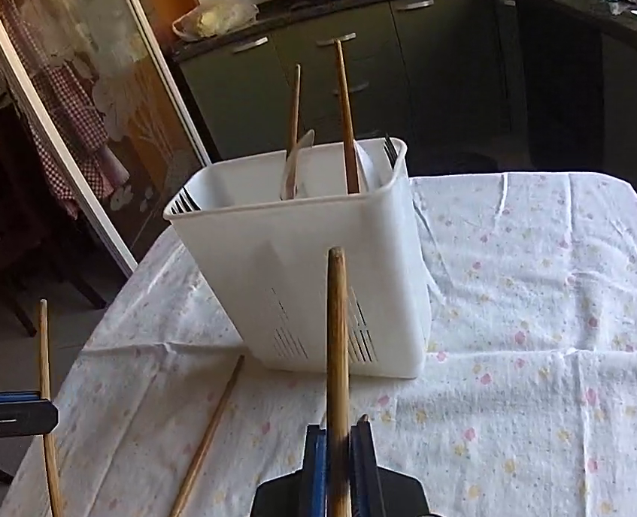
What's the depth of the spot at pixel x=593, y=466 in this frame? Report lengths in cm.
The depth is 22.4 cm.
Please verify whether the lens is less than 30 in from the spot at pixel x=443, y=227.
yep
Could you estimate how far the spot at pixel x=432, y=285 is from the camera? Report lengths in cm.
About 38.7 cm from the camera.
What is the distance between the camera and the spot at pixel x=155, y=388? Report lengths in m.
Looks like 0.388 m.
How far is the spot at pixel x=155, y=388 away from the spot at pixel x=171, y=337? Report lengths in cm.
That's roughly 6.1 cm.
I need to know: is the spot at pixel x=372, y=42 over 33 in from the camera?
yep
